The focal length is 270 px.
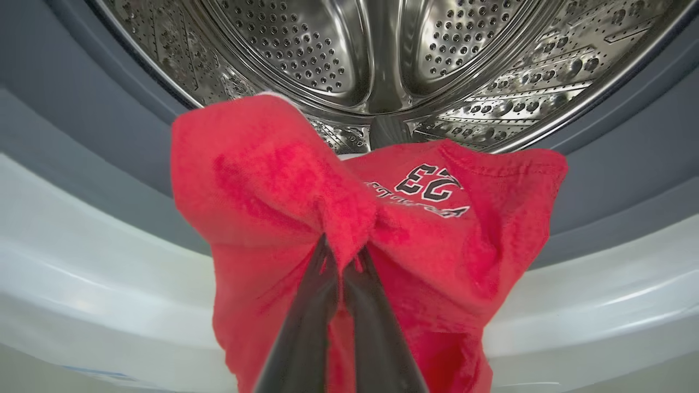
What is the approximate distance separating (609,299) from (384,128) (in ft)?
0.911

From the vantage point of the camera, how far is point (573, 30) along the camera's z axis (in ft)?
0.972

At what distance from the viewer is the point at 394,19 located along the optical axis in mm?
349

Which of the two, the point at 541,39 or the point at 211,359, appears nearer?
the point at 211,359

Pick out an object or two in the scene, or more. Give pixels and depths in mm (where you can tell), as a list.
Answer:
- clothes (436,229)
- steel drum (381,60): 385 mm

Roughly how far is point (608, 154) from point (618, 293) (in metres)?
0.089

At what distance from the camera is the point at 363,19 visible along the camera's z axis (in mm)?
351

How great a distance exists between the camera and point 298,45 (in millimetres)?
373

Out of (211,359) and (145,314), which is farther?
(211,359)

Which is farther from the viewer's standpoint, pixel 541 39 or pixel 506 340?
pixel 541 39

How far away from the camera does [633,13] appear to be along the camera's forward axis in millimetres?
247

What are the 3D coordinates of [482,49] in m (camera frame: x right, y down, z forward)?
(0.193, -0.198, 0.378)

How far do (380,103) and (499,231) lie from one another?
345 millimetres

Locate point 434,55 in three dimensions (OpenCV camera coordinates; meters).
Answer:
(0.126, -0.192, 0.385)

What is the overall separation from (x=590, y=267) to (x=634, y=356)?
0.145 m

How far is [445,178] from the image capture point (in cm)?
14.9

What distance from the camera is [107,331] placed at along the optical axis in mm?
146

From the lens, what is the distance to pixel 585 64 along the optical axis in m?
0.276
